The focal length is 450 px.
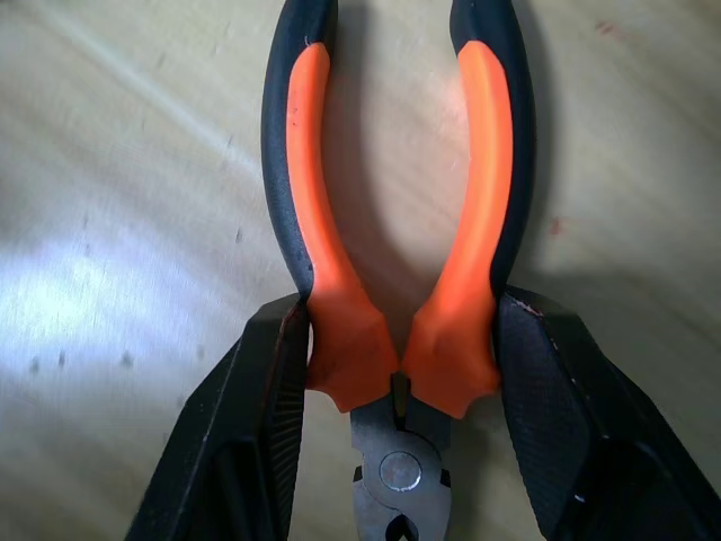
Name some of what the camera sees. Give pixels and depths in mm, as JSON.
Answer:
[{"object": "orange-and-black pliers", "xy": [448, 327], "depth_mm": 88}]

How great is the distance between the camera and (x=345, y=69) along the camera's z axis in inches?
4.09

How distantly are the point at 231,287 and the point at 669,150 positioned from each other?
0.109 meters

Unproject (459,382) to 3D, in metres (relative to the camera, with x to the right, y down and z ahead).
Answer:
(0.021, 0.023, 0.089)

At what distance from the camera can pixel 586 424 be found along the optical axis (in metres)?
0.060

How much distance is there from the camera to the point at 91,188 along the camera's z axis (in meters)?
0.112

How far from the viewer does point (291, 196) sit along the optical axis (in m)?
0.095

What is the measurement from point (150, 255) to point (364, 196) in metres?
0.056

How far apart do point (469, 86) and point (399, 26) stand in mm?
24

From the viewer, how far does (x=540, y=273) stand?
10.2cm

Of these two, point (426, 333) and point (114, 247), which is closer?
point (426, 333)

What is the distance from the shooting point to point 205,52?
0.107 metres

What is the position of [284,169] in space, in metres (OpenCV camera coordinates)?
(-0.015, -0.021, 0.095)

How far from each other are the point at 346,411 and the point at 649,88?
0.331 feet

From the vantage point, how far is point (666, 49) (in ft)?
0.333

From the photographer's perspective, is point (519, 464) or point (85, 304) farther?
point (85, 304)

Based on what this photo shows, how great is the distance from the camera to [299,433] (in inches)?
3.23
